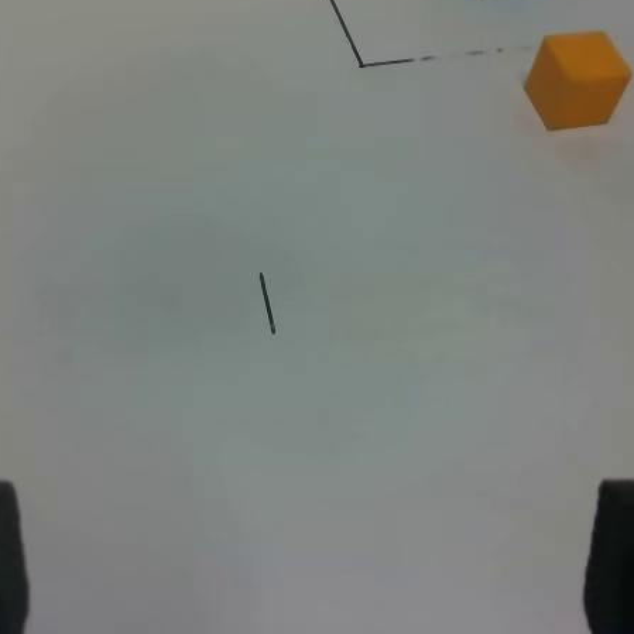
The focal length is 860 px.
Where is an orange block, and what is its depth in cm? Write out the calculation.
Position in the image: (581, 75)
Opposite edges: (525, 85), (632, 75)
Size in the image = √((632 − 525)² + (85 − 75)²) = 107 px
Physical size ≈ 6.3 cm
Distance = focal length × physical size ÷ size in the image = 860 × 6.3 ÷ 107 = 50.6 cm
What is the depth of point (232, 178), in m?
0.483
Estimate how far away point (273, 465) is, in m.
0.384
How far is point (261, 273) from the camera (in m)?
0.445
